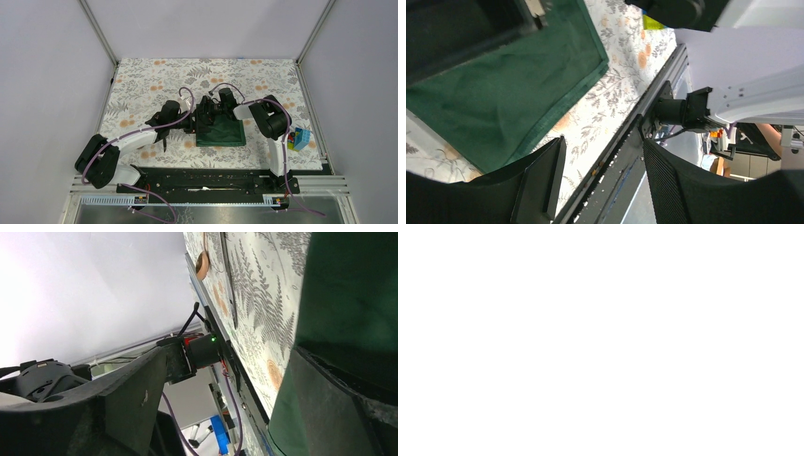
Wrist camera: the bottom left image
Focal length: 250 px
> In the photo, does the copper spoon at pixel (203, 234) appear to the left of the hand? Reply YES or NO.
YES
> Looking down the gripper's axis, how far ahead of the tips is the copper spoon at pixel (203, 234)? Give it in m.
approximately 0.237 metres
